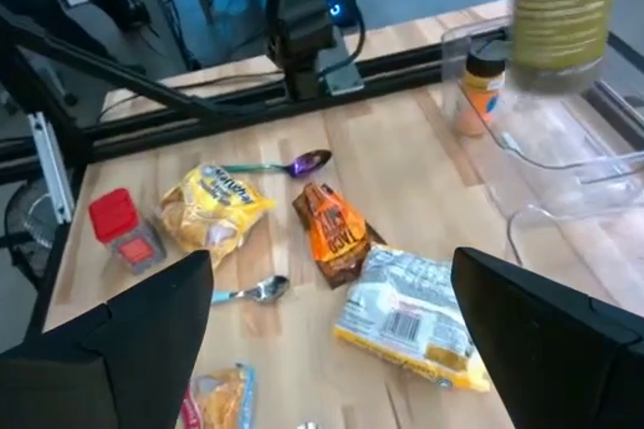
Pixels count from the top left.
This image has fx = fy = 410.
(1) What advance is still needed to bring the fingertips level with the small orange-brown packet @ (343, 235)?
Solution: 0.321 metres
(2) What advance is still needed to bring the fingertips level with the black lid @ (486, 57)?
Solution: 0.386 metres
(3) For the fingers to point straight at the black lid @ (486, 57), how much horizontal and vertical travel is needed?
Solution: 0.195 metres to the right / 0.049 metres up
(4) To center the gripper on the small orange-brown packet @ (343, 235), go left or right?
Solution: Right
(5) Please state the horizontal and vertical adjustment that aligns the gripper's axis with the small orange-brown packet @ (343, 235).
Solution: 0.034 metres to the right / 0.141 metres down
